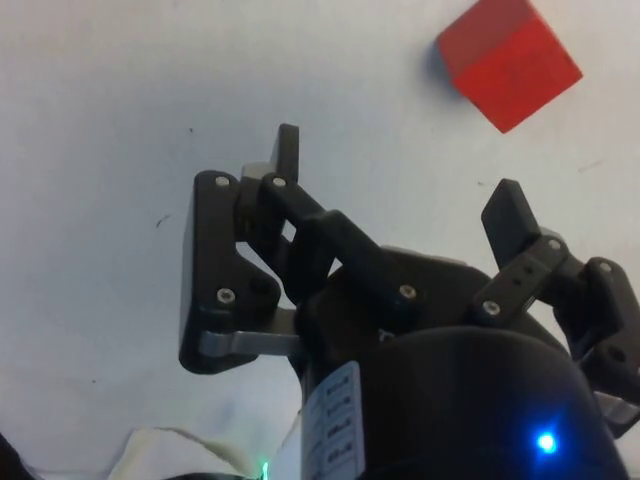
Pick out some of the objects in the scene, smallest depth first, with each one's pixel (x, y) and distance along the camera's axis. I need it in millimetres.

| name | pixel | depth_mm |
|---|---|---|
| red cube | [502, 55] | 303 |
| white cloth | [161, 419] | 619 |

